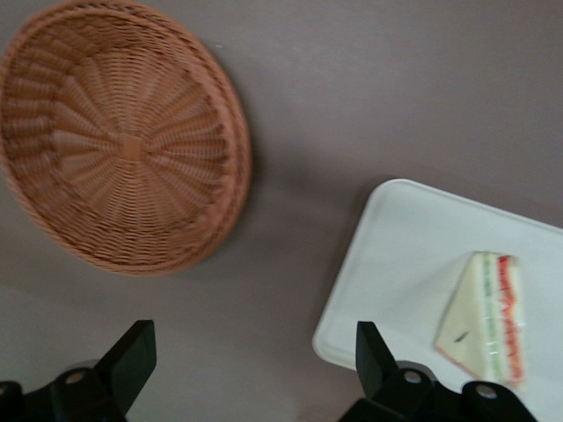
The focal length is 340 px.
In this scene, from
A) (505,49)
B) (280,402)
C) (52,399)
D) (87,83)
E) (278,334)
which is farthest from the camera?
(280,402)

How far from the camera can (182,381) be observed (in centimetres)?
52.2

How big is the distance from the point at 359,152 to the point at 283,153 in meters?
0.086

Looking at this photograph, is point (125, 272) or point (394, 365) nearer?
point (394, 365)

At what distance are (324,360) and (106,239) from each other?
332 mm

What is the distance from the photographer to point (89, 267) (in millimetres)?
479

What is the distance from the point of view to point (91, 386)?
10.0 centimetres

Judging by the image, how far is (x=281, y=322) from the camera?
467 millimetres

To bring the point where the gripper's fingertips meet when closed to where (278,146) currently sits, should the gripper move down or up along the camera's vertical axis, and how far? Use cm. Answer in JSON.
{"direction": "up", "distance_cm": 13.2}

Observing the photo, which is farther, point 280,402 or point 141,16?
point 280,402

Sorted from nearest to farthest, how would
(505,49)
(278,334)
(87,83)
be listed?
(505,49) → (87,83) → (278,334)

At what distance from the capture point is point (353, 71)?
35.9 cm

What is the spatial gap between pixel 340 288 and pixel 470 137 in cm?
23.1

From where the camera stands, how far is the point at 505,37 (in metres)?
0.334

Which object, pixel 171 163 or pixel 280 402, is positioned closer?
pixel 171 163

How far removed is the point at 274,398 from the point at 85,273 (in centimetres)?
33.0

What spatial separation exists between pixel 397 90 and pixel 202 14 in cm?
22.1

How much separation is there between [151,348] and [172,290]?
34.7 centimetres

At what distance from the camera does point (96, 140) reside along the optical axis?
1.323 ft

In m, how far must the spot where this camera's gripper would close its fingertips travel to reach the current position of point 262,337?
0.337

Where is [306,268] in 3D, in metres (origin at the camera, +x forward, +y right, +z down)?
(0.437, 0.029, 0.068)

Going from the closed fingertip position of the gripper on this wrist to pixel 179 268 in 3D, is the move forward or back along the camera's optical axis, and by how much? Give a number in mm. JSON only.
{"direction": "forward", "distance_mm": 230}

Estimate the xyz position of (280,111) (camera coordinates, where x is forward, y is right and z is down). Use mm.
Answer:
(380, -4, -116)

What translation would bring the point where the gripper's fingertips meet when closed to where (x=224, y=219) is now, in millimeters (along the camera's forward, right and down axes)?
(203, -51, -48)

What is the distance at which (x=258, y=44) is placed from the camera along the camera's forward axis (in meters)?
0.362

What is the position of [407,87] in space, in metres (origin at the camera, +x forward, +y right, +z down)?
(0.358, 0.130, -0.135)

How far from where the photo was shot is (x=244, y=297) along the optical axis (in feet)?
1.516
